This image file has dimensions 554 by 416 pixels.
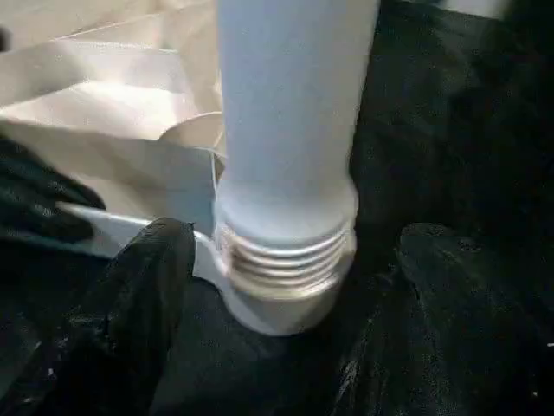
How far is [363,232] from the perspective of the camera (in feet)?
0.582

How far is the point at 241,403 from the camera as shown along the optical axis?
126 mm

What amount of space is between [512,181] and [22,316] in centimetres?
26.5

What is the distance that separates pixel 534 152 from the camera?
0.724 ft

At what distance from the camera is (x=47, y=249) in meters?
0.176

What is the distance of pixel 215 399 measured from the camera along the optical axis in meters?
0.128

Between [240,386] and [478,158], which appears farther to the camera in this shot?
[478,158]

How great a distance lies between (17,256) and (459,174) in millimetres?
248

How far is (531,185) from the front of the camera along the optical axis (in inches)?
7.85

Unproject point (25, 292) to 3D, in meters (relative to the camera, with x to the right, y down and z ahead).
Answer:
(-0.117, 0.038, 0.158)

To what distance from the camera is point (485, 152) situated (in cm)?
22.1

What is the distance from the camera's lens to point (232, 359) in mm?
138

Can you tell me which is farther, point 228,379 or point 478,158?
point 478,158

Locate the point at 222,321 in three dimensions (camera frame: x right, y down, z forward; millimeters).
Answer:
(-24, 48, 149)

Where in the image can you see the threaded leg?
(291,130)
